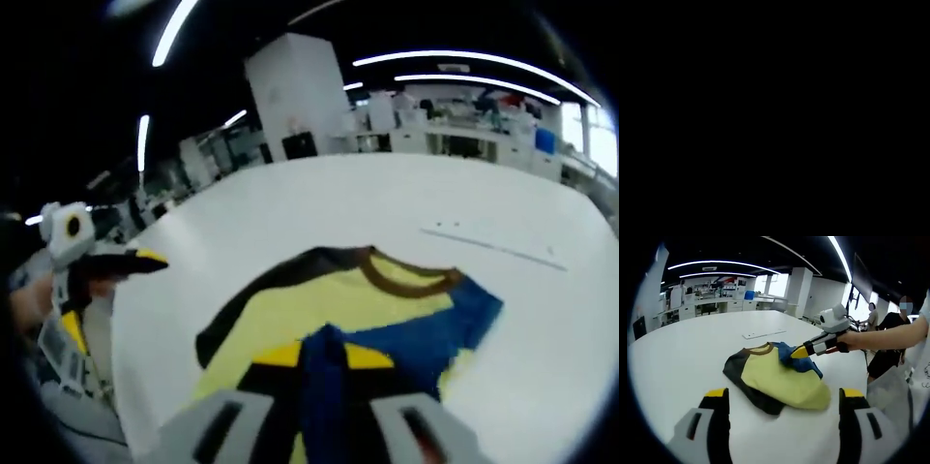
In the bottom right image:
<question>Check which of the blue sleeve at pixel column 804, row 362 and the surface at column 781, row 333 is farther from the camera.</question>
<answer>The farther one is the surface at column 781, row 333.</answer>
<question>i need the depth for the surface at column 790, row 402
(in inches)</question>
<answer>7.9 in or so.</answer>
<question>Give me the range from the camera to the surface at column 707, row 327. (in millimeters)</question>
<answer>I'd estimate 488 mm.</answer>
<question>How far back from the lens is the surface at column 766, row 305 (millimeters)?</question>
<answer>Estimated at 3098 mm.</answer>
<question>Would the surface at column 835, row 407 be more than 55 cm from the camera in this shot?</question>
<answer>no</answer>
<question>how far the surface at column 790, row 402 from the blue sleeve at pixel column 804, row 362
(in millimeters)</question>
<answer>I get 152 mm.</answer>
